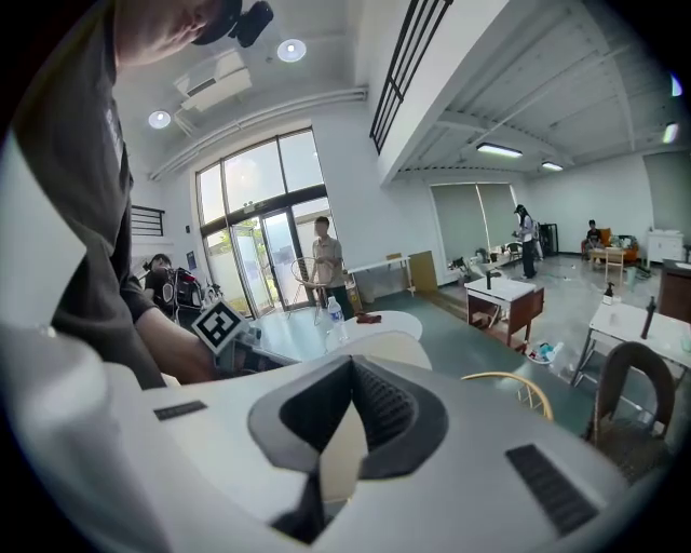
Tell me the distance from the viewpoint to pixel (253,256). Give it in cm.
347.8
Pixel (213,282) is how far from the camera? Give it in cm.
343.5
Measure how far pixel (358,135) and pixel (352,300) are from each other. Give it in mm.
3607
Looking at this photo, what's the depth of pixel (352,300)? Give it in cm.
280.2
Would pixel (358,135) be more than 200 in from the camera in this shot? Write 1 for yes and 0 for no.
0
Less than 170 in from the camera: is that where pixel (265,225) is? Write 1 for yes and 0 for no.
1
